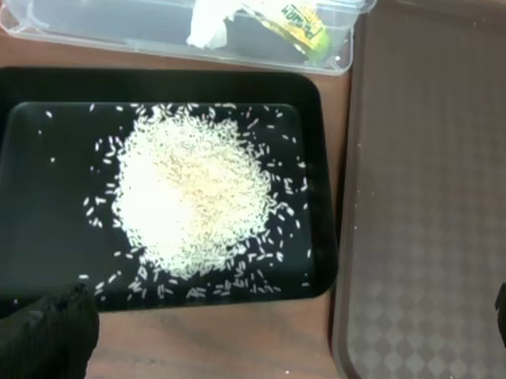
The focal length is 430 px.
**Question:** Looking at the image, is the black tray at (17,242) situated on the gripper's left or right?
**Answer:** To grasp the black tray at (17,242), the jaws have to slide left.

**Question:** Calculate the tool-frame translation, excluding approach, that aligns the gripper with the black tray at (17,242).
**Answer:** The sideways and vertical offset from the gripper's axis to the black tray at (17,242) is 20.6 cm to the left and 12.5 cm down.

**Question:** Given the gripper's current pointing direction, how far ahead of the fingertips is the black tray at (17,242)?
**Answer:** Moving straight along its axis, the tool tip reaches the level of the black tray at (17,242) after 18.1 cm.

